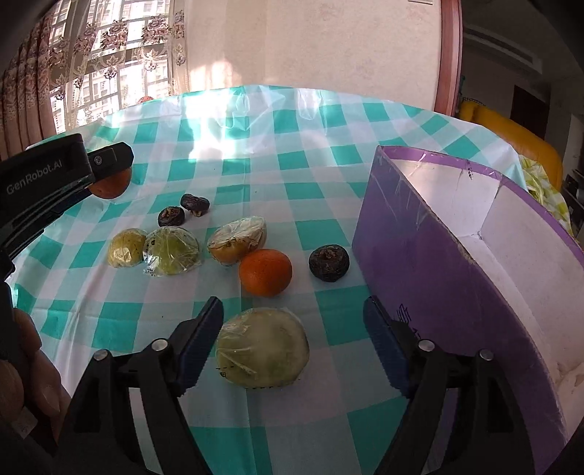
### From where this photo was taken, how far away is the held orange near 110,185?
About 107 mm.

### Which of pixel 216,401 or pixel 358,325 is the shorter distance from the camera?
Pixel 216,401.

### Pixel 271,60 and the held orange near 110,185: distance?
About 1076 mm.

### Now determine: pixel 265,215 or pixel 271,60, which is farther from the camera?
Pixel 271,60.

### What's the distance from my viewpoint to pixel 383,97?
About 630 mm.

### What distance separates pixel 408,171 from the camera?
About 212 mm.

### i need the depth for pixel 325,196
About 347 mm.

